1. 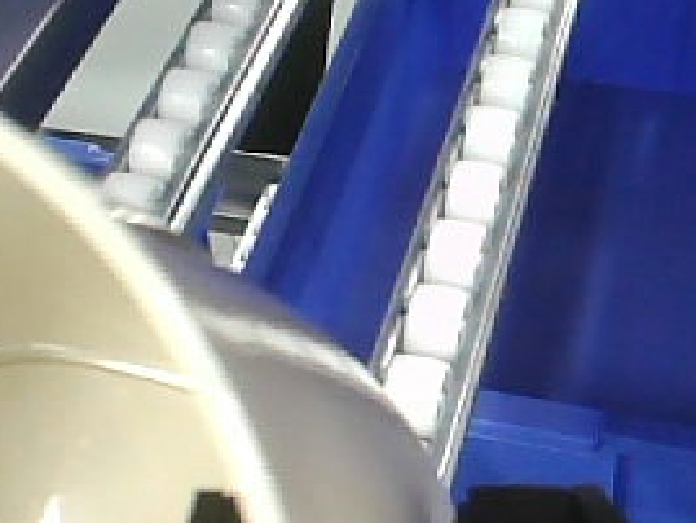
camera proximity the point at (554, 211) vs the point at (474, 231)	the point at (474, 231)
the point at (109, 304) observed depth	14.6 cm
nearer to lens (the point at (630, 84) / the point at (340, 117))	the point at (340, 117)
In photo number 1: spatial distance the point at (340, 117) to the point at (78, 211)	83.7 cm
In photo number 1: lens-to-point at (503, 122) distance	57.1 cm
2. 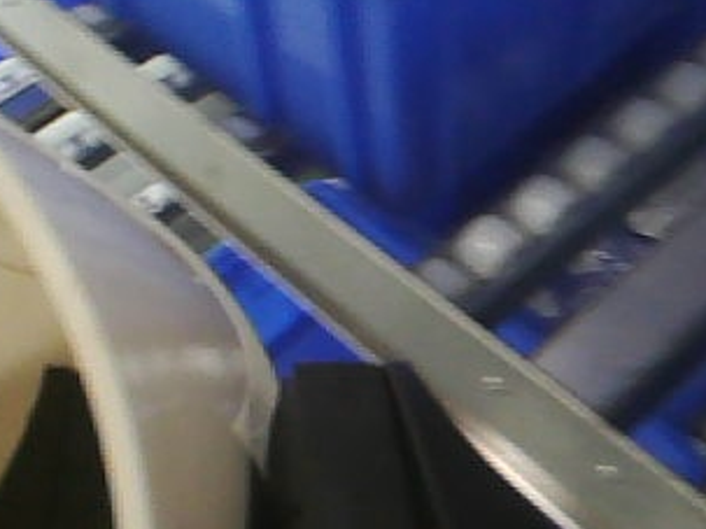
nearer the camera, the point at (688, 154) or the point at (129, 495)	the point at (129, 495)
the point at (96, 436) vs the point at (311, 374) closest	the point at (96, 436)
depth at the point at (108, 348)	8.7 cm
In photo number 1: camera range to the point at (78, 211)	9.8 cm
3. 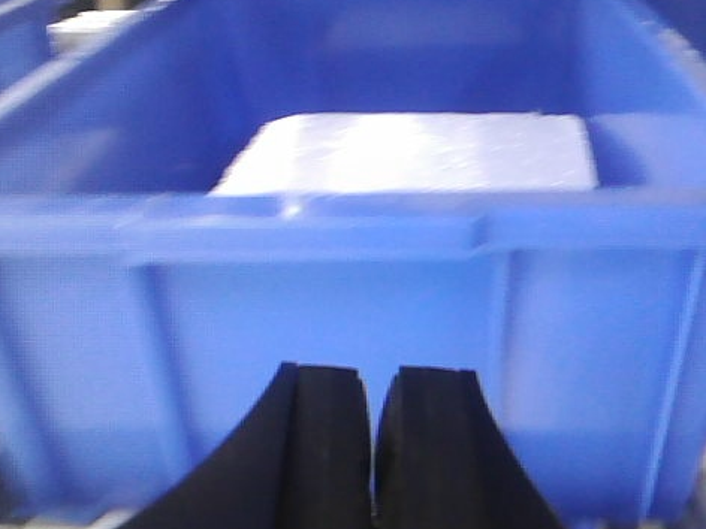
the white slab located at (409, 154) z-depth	52.0 cm
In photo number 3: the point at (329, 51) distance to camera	67.2 cm
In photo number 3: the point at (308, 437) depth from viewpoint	9.8 cm
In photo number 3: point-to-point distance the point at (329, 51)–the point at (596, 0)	23.7 cm
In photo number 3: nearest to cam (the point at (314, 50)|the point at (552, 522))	the point at (552, 522)
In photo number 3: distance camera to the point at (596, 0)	54.6 cm
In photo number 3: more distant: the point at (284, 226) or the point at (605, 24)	the point at (605, 24)
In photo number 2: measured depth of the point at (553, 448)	47.9 cm
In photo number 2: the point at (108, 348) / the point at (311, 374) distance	3.4 cm
